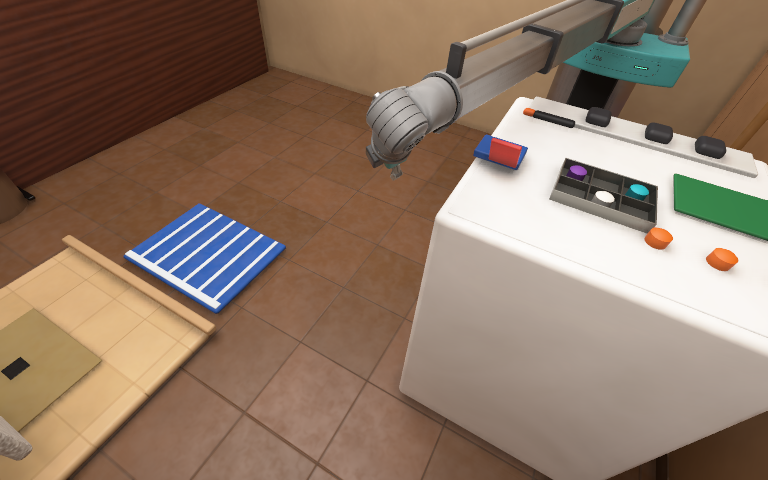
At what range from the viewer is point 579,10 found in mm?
840

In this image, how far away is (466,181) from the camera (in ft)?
2.474

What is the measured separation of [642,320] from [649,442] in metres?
0.384

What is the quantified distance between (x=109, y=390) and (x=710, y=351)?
62.50 inches

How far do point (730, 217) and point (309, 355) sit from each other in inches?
49.29

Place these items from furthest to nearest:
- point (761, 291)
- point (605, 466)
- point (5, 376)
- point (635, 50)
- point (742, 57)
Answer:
point (742, 57) → point (5, 376) → point (635, 50) → point (605, 466) → point (761, 291)

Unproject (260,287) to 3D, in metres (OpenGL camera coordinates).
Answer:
(-0.532, -0.205, -1.566)

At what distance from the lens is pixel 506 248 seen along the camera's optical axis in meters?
0.643

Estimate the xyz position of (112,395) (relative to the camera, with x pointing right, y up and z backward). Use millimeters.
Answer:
(-891, -510, -1193)

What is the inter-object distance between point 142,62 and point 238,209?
117.7 cm

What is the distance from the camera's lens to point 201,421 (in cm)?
119.1

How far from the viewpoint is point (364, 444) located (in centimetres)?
117.0

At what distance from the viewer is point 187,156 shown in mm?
2189

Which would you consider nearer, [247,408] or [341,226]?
[247,408]

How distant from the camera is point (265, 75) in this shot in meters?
3.028

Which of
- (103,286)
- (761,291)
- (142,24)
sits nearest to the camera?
(761,291)

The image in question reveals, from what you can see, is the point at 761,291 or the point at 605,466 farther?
the point at 605,466

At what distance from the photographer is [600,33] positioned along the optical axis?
0.909 m

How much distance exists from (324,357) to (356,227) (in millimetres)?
705

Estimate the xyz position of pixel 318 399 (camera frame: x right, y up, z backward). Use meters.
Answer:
(-0.227, -0.552, -1.258)

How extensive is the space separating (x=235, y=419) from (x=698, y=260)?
130.6cm

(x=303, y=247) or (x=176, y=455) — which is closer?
(x=176, y=455)

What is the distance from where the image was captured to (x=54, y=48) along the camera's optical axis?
5.912ft
